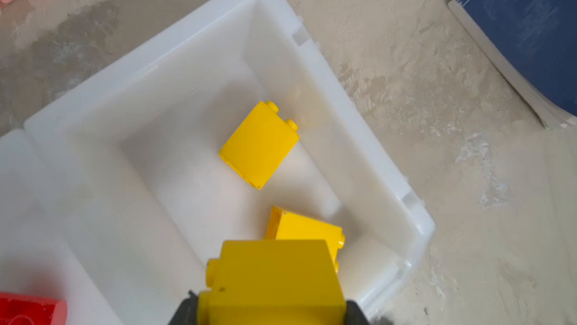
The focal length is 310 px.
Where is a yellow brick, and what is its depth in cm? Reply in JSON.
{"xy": [272, 304], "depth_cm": 8.4}
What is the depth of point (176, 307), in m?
0.128
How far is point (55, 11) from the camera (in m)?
0.204
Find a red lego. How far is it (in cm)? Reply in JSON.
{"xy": [24, 323], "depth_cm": 16.5}
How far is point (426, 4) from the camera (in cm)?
24.9
